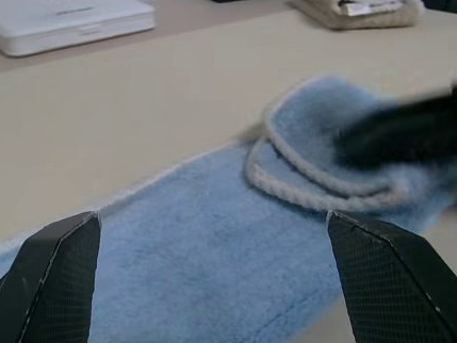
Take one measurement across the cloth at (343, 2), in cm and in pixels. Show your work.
Real span: about 17.0 cm
Edge pixels: (293, 3), (421, 1)
Span in pixels = sqrt((421 - 293)^2 + (3 - 1)^2) = 128 px
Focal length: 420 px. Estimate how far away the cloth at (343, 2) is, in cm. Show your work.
Depth = focal length * real span / span in pixels = 420 * 17.0 / 128 = 55.8 cm
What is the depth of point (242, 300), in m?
0.174
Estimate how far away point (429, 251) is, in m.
0.074
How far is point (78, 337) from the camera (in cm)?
8.2
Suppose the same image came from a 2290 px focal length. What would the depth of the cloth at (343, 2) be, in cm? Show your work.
Depth = focal length * real span / span in pixels = 2290 * 17.0 / 128 = 304.1 cm
